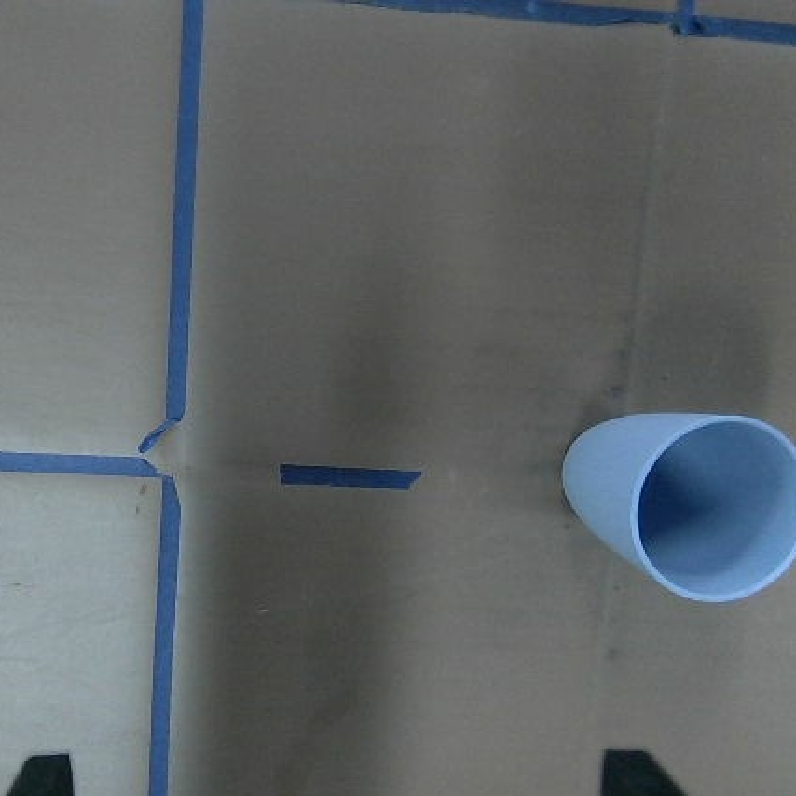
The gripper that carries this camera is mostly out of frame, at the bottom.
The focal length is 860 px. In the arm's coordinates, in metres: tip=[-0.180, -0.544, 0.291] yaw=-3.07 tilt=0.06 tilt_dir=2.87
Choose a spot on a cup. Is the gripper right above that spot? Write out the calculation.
Cup: at (699, 498)
Going straight down, the gripper lands at: (265, 490)
Gap right in the picture ≈ 0.214 m
Gap up in the picture ≈ -0.003 m
Picture right, in the arm's axes = (cos(yaw), sin(yaw)) = (cos(-3.07), sin(-3.07)) = (-0.997, -0.072)
Picture up, in the arm's axes = (-sin(yaw), cos(yaw)) = (0.072, -0.997)
Move = gap right × picture right + gap up × picture up = 0.214 × (-0.997, -0.072) + (-0.003) × (0.072, -0.997) = (-0.214, -0.012) m
New position = tip + move = (-0.180, -0.544) + (-0.214, -0.012) = (-0.394, -0.556) m
Distance to move = √((-0.214)² + (-0.012)²) = 0.214 m
Lined up (within 0.02 m)? 0.214 ≥ 0.02, so no
